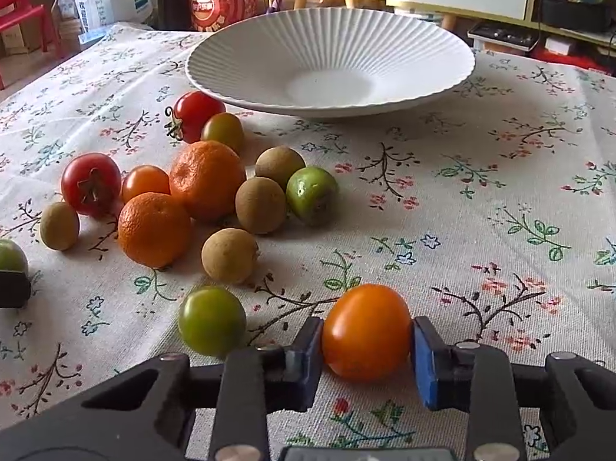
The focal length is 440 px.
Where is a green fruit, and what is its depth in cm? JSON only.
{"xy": [6, 255], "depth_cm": 17.0}
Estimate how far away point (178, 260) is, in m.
0.196
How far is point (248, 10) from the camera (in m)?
1.298
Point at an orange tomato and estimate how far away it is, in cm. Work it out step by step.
Position in the image: (366, 331)
Edges: (363, 383), (369, 284)
Size in the image = √((369 - 363)² + (383 - 284)²) = 99 px
True size ≈ 3.0 cm
Distance = focal length · true size / size in the image = 440 · 3.0 / 99 = 13.3 cm
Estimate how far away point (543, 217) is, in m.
0.216
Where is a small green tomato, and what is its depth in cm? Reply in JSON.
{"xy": [210, 320], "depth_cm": 15.2}
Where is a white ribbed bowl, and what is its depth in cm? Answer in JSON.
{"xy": [328, 64], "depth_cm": 34.4}
